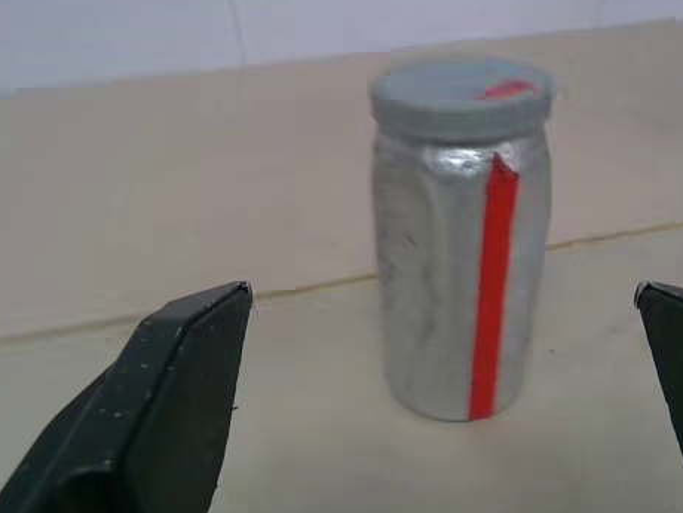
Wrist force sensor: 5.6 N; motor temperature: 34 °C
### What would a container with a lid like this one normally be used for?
It is normally used for storing things and keeping them sealed inside.

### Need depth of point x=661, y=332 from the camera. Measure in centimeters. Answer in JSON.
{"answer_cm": 9}

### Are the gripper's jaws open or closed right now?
They are open.

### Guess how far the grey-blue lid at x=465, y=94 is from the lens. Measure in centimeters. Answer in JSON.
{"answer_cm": 15}

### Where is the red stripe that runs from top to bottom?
The red stripe is on the side of the silver container.

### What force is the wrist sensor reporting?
The wrist force sensor is reporting 5.6 N.

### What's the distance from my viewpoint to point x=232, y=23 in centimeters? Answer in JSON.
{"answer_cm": 58}

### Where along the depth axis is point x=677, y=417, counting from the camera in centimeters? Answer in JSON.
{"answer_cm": 8}

